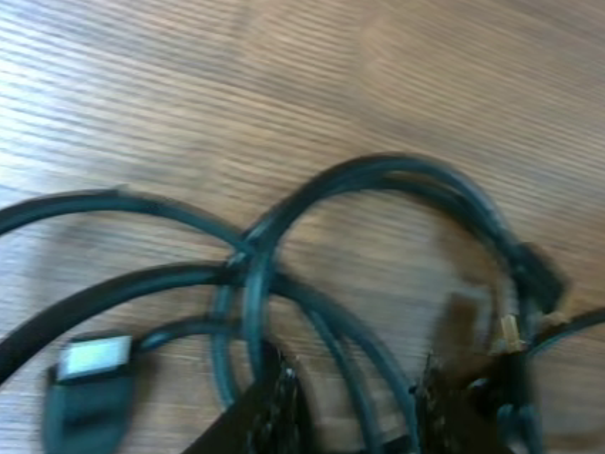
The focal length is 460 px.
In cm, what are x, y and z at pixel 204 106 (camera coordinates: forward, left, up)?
(14.2, 2.9, 3.6)

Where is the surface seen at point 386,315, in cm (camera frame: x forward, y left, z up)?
(15.6, -2.9, -3.0)

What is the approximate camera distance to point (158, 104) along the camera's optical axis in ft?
0.458

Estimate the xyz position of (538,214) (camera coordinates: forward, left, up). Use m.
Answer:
(0.166, -0.090, 0.005)

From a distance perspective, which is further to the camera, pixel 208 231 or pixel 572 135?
pixel 572 135

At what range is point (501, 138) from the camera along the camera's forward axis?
16.2cm

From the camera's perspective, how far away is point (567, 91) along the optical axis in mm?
166

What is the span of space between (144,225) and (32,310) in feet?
0.121

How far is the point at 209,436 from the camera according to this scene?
66 mm

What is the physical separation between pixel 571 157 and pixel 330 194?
0.098 meters

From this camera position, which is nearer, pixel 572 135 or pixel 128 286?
pixel 128 286

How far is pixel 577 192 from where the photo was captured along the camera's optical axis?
169mm

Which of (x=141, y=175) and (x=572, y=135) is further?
(x=572, y=135)

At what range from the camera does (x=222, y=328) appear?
0.474 feet

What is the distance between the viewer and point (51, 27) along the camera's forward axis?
13.4 centimetres

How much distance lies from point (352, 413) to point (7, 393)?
10.0 cm

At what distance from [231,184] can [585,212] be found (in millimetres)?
136

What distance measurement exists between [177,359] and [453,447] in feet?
0.328

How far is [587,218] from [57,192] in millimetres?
183

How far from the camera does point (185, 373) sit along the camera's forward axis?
144 mm

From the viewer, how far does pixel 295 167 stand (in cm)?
14.8
